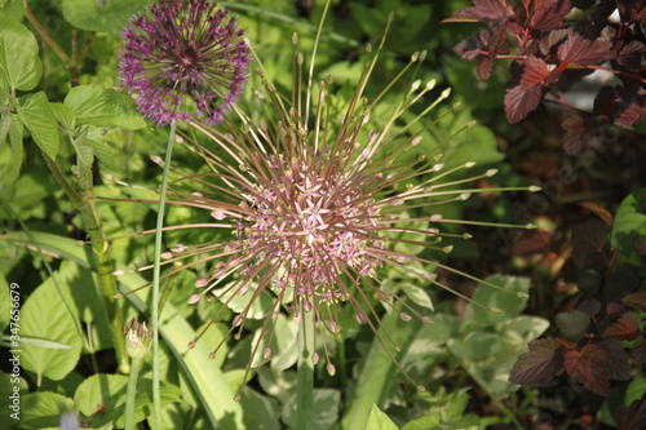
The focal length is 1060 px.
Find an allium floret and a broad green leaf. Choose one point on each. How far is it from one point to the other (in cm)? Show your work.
Allium floret: pixel (318, 207), depth ≈ 92.6 cm
Broad green leaf: pixel (191, 358), depth ≈ 97.3 cm
Difference in the image plane ≈ 18.1 cm
Depth difference = 97.3 - 92.6 = 4.7 cm
Total distance = √(difference in the image plane² + depth difference²) = √(18.1² + 4.7²) = 18.7 cm
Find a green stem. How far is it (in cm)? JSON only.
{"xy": [156, 270], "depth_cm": 82.4}
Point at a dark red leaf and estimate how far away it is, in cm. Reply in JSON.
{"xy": [588, 368], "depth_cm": 91.3}
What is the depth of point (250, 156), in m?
0.947
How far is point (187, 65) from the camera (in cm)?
92.2
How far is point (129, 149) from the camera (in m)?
1.058
